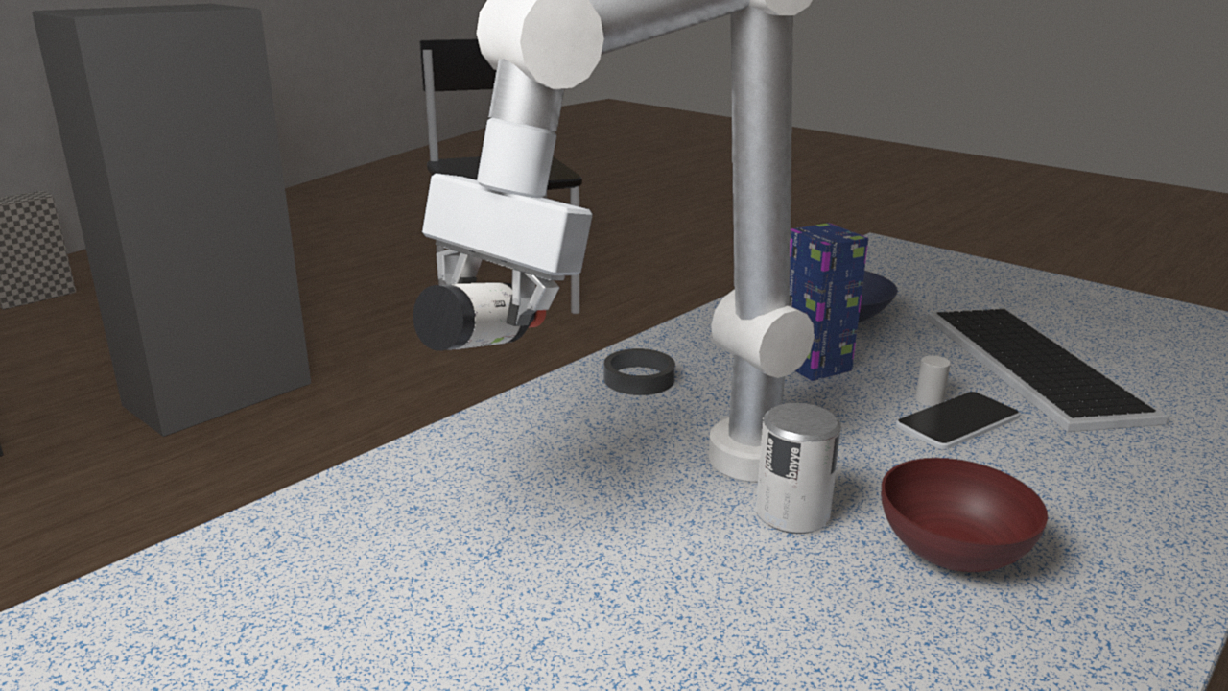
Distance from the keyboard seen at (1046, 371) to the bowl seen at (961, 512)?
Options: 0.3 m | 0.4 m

0.4 m

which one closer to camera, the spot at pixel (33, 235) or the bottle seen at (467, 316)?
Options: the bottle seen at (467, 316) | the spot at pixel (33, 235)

the bottle seen at (467, 316)

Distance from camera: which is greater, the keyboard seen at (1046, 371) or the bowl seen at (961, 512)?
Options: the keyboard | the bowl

the keyboard

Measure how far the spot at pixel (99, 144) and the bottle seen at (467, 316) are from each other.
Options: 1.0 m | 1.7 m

1.7 m

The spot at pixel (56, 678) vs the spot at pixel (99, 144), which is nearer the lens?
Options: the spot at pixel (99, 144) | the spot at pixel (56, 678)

the spot at pixel (56, 678)

